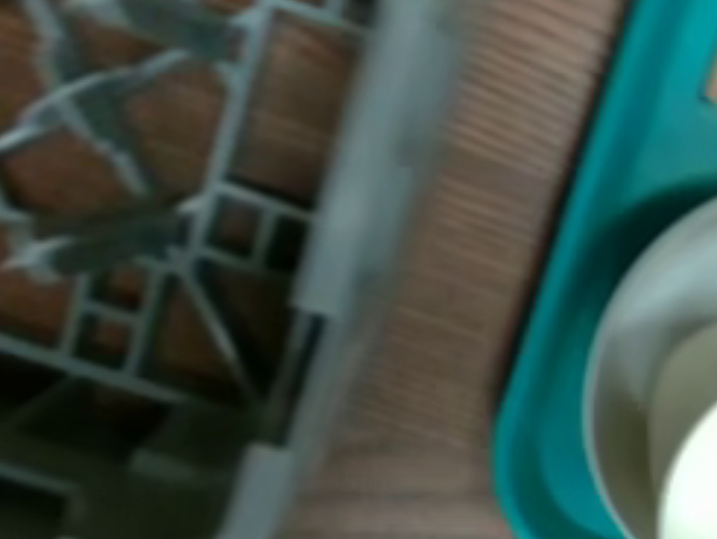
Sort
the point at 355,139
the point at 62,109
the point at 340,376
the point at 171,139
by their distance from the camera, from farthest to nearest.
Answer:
1. the point at 171,139
2. the point at 62,109
3. the point at 340,376
4. the point at 355,139

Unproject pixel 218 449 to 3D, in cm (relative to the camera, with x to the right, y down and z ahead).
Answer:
(-3.5, 4.7, 25.6)

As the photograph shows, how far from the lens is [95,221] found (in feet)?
0.933

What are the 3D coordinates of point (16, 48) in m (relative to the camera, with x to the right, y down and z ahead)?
(-0.092, -0.061, 0.287)

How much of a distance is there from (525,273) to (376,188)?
0.111 metres

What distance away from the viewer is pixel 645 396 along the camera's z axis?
0.892 ft

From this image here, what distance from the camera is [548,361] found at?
0.276m

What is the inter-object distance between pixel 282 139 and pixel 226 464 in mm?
93

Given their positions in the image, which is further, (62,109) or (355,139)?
(62,109)

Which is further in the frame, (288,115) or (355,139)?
(288,115)

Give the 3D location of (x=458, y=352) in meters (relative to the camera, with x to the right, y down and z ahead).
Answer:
(0.031, 0.026, 0.290)

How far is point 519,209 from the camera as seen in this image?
0.282 meters

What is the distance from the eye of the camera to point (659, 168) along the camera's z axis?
27.2 cm

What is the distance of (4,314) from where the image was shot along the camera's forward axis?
0.295 metres

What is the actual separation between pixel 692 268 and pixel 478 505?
0.100 metres

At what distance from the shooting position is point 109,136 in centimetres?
27.2

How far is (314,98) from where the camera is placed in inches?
10.93

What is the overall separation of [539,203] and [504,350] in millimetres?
46

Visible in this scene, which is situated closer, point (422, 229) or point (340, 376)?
point (340, 376)

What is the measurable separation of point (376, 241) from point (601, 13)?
4.06 inches

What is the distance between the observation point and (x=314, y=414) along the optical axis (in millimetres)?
194

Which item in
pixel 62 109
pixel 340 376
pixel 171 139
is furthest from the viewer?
pixel 171 139

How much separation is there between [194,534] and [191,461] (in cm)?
3.5
